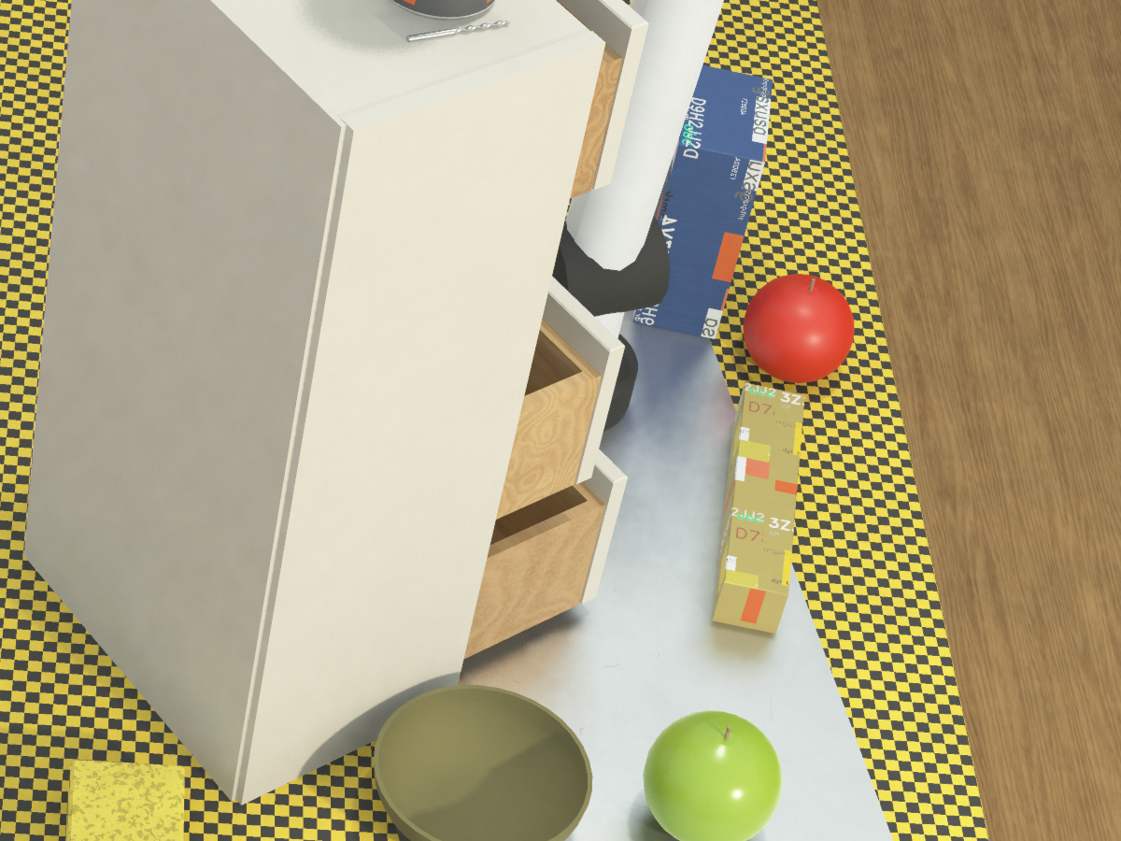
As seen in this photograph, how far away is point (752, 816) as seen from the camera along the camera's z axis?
1.89 m

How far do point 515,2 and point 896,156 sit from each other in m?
2.25

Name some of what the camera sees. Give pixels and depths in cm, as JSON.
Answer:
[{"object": "box", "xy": [710, 198], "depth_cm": 218.6}]

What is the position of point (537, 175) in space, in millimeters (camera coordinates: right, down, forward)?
(-12, -129, 1664)

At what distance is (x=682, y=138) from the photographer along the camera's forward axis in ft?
7.09

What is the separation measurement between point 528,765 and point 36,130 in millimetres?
673

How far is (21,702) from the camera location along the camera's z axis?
1916mm

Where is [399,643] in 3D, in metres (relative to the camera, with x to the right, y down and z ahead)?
(-0.096, 0.133, 1.886)

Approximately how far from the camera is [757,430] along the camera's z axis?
215.2 cm

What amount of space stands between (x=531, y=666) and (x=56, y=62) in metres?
0.67

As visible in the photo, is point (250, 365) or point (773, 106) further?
point (773, 106)

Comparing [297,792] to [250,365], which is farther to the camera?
[297,792]

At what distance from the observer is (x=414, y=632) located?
188.9cm

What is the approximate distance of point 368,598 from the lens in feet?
6.00

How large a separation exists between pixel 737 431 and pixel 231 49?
66.8 cm

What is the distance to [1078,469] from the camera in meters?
3.48

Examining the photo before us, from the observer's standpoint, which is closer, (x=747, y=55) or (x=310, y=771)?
(x=310, y=771)

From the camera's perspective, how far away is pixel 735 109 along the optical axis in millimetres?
2197
